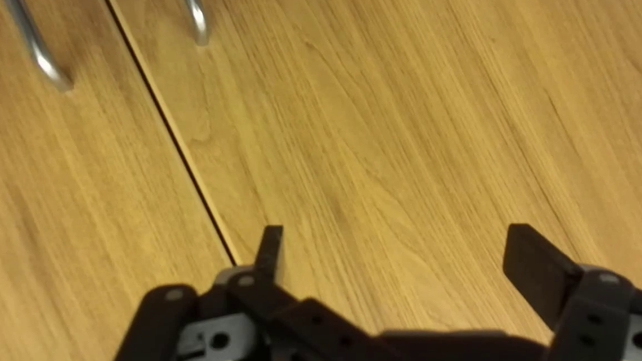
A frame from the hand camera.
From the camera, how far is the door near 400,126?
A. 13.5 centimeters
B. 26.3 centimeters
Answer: B.
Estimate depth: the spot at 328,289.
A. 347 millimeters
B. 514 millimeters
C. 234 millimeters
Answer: C.
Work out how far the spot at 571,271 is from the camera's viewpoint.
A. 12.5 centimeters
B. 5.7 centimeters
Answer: A.
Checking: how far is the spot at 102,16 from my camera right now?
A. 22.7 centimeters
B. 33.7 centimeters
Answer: A.
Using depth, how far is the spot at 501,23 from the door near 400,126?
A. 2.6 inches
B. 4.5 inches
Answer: B.
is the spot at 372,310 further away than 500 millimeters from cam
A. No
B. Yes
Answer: A.
